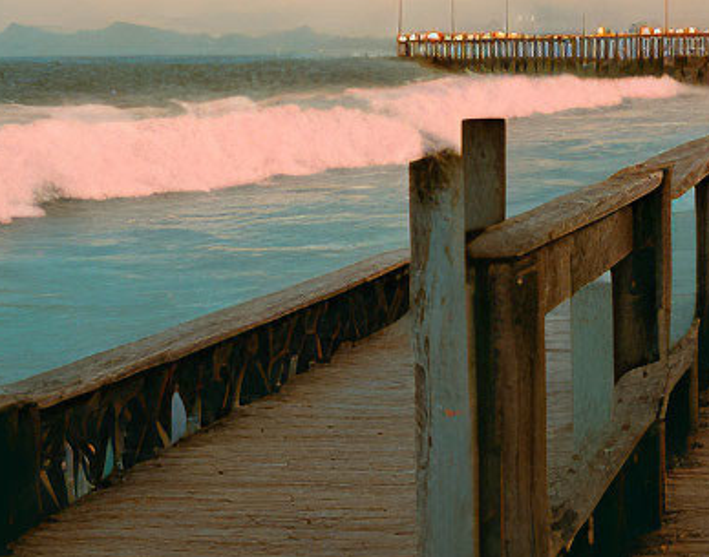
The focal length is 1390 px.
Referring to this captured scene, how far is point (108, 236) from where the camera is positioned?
1513 cm

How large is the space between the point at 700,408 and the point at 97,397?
229 cm

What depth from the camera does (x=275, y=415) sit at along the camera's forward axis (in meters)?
5.80

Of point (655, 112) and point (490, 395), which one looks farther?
point (655, 112)

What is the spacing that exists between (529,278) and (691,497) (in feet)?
7.22

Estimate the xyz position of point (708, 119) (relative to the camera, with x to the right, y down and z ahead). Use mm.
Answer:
(10907, -4967, 43965)

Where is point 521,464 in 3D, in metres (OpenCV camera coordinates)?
(0.29, 0.32, 2.49)

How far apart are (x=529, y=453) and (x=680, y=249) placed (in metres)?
10.7

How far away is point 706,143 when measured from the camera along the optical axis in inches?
220

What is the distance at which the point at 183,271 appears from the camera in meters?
12.6

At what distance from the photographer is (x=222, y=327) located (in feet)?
18.5

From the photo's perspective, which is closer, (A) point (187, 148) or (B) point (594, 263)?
(B) point (594, 263)

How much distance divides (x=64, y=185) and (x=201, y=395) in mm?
14514

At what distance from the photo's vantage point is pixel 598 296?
4.61m

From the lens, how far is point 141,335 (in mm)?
9722

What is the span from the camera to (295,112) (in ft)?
96.3

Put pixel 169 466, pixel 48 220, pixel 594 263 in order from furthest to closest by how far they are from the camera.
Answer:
pixel 48 220 > pixel 169 466 > pixel 594 263

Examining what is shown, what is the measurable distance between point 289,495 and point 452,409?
2406 mm

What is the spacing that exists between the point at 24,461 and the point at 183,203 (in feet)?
48.9

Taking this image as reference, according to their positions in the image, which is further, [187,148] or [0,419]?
[187,148]

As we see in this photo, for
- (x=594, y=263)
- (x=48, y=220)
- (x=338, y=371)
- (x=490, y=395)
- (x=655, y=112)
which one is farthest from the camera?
(x=655, y=112)

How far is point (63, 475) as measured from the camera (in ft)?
15.0

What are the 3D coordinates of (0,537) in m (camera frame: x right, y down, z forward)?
(-1.03, 0.76, 4.04)
